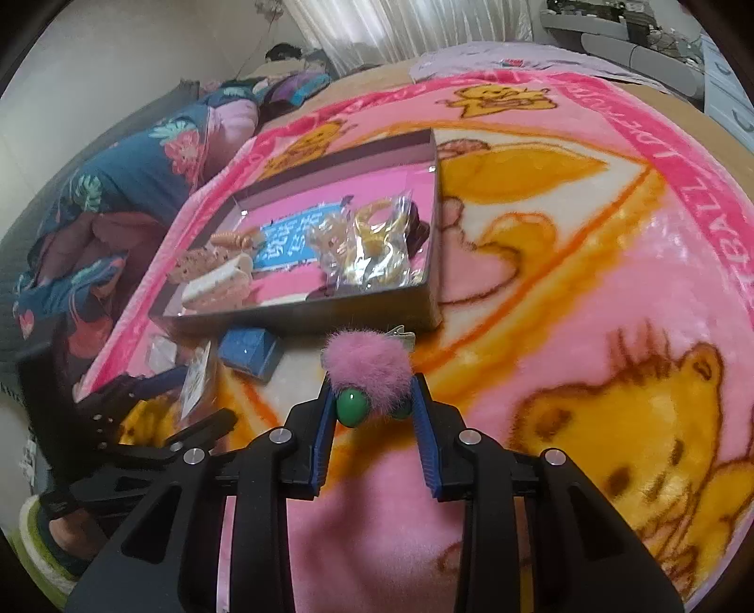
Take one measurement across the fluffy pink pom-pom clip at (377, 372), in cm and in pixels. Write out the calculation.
Real span ≈ 3.3 cm
Opposite edges: (328, 372), (412, 372)
Span in the image = 412 − 328 = 84 px
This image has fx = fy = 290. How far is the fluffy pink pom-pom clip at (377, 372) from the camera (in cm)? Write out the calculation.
Distance = focal length × real span / span in the image = 290 × 3.3 / 84 = 11.4 cm
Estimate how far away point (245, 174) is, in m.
0.550
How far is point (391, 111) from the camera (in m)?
0.459
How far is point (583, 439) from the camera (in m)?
0.095
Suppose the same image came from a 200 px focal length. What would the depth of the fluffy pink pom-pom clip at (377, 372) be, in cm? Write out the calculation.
Distance = focal length × real span / span in the image = 200 × 3.3 / 84 = 7.9 cm
